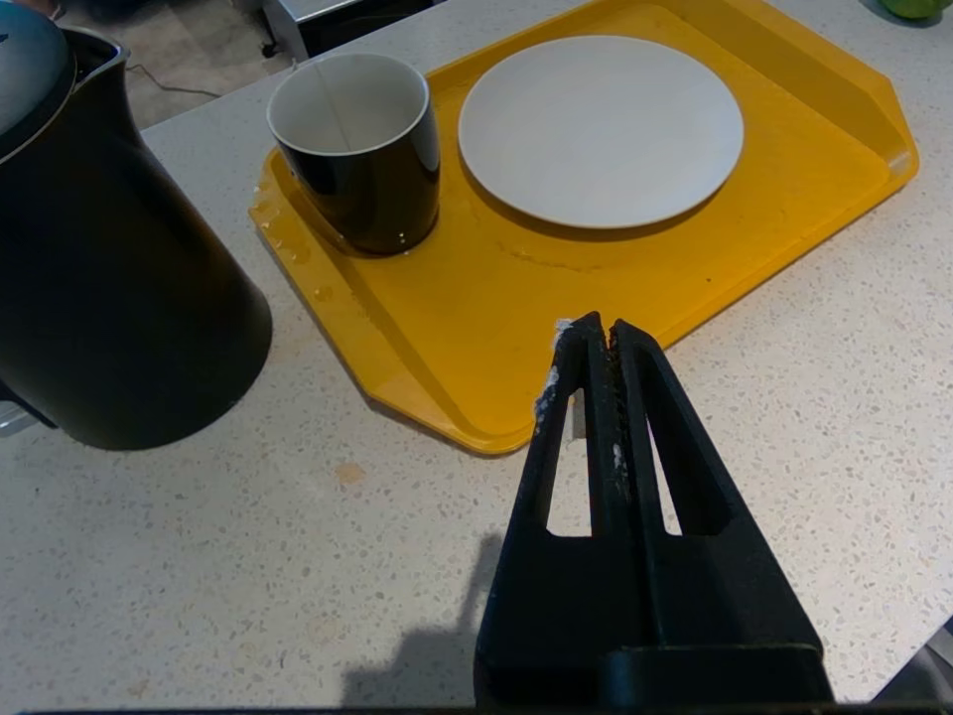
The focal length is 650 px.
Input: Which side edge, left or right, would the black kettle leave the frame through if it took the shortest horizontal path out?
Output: Left.
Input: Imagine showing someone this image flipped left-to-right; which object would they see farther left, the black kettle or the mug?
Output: The mug.
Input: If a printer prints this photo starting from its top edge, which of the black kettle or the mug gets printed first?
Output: The mug.
